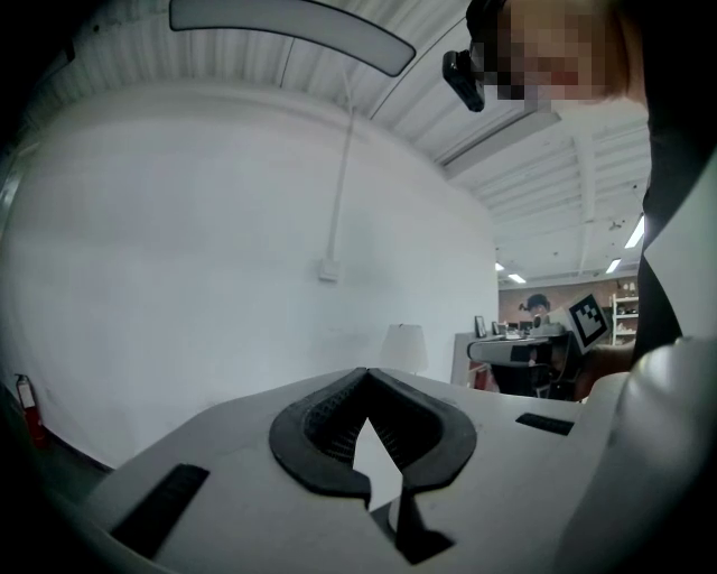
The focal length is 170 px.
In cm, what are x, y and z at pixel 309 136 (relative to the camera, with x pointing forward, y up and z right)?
(76.8, 85.0, -30.3)

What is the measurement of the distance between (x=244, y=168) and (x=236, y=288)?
557mm

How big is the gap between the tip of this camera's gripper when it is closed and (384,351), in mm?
604

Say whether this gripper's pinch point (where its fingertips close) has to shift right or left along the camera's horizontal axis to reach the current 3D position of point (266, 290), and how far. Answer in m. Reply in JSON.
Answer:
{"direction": "left", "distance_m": 0.395}

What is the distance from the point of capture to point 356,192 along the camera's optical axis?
87.5 cm

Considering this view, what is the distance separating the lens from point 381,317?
2.850ft

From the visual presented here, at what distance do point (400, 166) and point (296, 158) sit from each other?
73.8cm

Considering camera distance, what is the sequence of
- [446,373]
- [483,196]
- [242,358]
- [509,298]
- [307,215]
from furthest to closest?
[509,298] → [483,196] → [446,373] → [307,215] → [242,358]

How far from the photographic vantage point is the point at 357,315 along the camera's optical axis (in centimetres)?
80.7

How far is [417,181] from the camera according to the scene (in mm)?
1143

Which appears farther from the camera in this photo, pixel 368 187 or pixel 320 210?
pixel 368 187

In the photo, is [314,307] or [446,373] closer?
[314,307]

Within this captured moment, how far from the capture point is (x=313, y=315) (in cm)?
70.8

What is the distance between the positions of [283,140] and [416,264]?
3.413ft

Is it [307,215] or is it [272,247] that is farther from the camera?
[307,215]

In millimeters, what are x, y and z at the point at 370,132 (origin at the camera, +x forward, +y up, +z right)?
(985, 1093, 54)

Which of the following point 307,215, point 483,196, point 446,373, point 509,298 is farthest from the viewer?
point 509,298

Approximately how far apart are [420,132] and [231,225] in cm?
153.9

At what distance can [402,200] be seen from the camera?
1.035 meters

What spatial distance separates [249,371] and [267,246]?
516mm

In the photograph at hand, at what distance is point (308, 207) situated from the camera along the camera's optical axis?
740 mm

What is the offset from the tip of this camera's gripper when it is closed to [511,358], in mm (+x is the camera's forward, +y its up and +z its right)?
(46, -36, 170)

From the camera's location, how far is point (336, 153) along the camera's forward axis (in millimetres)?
839

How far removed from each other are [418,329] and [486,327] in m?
1.291

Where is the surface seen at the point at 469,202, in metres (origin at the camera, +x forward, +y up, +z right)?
(1.541, 0.878, 1.147)

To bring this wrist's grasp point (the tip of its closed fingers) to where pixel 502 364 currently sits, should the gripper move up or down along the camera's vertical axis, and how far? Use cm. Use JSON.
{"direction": "down", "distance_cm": 4.6}

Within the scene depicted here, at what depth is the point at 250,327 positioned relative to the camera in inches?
22.99
